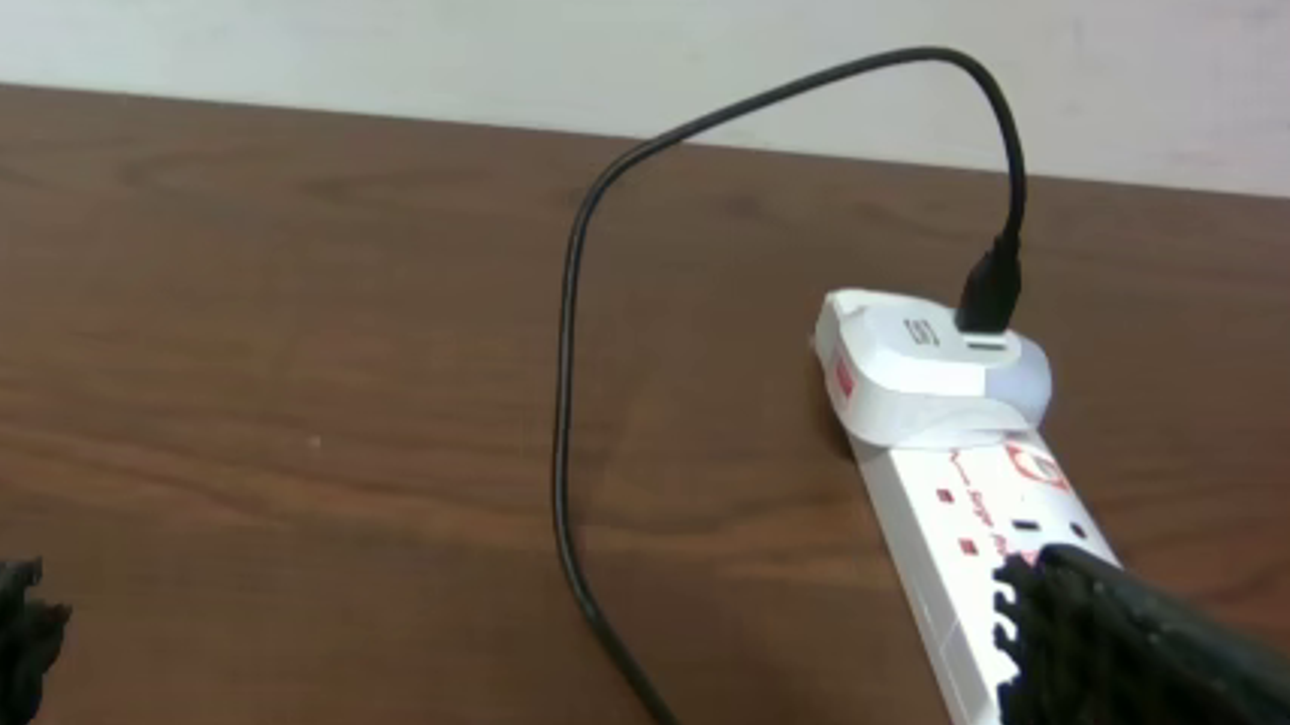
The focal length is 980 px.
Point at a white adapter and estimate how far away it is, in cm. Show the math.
Pixel: (941, 391)
Edges: (888, 544), (1064, 478)
Span in pixels = √((1064 − 888)² + (544 − 478)²) = 188 px
Actual span ≈ 6.0 cm
Depth = focal length × actual span ÷ span in pixels = 980 × 6.0 ÷ 188 = 31.3 cm
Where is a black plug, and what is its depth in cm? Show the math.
Pixel: (992, 285)
Edges: (977, 334), (1010, 237)
Span in pixels = √((1010 − 977)² + (334 − 237)²) = 102 px
Actual span ≈ 3.6 cm
Depth = focal length × actual span ÷ span in pixels = 980 × 3.6 ÷ 102 = 34.6 cm
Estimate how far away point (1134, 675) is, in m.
0.073
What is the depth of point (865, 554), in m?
0.322
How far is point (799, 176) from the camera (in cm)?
57.2
